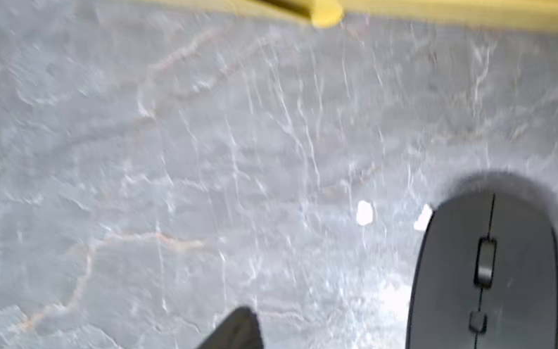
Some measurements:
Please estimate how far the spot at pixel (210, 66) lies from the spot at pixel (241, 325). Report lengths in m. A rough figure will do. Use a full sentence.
The spot at pixel (241, 325) lies at a distance from the spot at pixel (210, 66) of about 0.19 metres.

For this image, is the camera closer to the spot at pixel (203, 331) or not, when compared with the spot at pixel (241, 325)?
No.

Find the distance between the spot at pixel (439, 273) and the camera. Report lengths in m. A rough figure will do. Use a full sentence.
The estimated depth of the spot at pixel (439, 273) from the camera is 0.18 metres.

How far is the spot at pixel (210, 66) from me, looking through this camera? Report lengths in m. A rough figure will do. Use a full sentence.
In this image, the depth of the spot at pixel (210, 66) is roughly 0.27 metres.

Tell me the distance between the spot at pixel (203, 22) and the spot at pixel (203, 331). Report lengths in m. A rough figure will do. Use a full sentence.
The distance of the spot at pixel (203, 22) from the spot at pixel (203, 331) is about 0.15 metres.

